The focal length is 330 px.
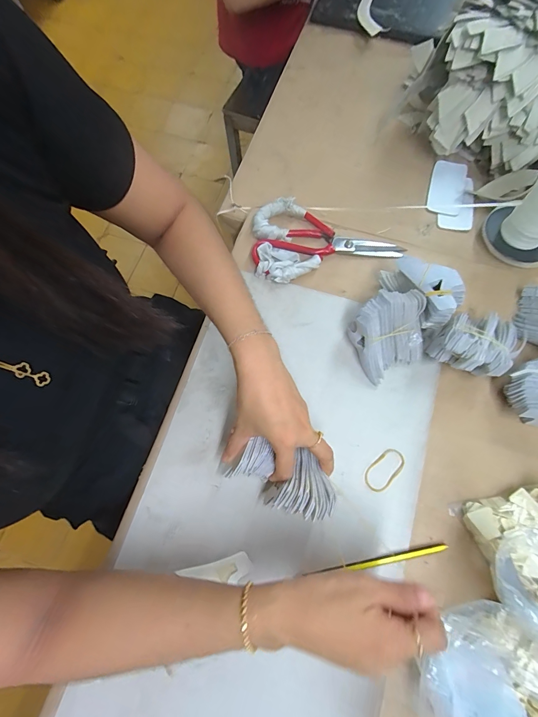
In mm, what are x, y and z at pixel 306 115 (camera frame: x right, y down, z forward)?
(67, -437, 594)

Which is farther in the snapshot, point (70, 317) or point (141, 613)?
point (141, 613)

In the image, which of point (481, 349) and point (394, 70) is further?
point (394, 70)

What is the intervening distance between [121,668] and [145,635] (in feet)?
0.105

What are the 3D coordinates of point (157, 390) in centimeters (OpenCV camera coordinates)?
(-13.8, 4.0, 41.0)

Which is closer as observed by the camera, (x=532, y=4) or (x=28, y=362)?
(x=28, y=362)

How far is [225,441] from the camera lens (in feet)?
1.324

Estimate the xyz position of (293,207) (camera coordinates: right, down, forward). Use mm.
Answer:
(35, -219, 478)

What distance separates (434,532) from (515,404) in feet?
0.560

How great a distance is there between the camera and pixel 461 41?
44.0 cm

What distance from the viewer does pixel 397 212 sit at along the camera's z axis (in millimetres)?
506

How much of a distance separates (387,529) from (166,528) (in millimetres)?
249

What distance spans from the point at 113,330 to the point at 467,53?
57.2cm

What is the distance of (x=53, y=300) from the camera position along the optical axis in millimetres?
210

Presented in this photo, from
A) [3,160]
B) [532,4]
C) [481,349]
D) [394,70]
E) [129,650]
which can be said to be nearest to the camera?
[3,160]

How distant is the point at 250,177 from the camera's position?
55.2 cm

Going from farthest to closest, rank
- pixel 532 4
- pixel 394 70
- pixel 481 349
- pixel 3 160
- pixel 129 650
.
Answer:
1. pixel 394 70
2. pixel 532 4
3. pixel 481 349
4. pixel 129 650
5. pixel 3 160

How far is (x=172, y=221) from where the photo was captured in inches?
13.36

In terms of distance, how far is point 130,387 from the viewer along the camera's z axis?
37.9 cm

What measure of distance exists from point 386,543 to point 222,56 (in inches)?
85.58

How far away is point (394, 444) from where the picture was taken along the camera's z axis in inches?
15.47

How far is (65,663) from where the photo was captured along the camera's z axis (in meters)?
0.248

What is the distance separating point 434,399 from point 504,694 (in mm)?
274
